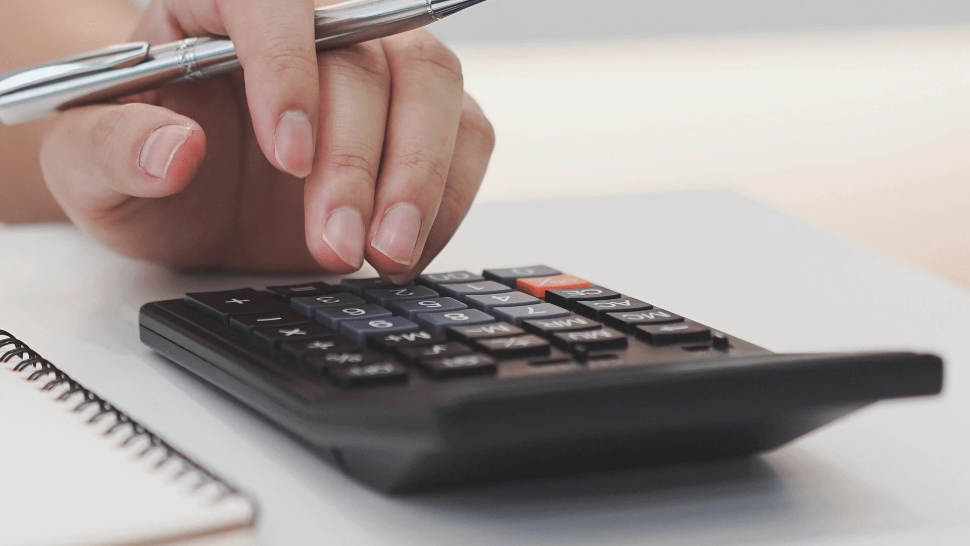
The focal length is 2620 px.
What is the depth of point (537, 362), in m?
0.451
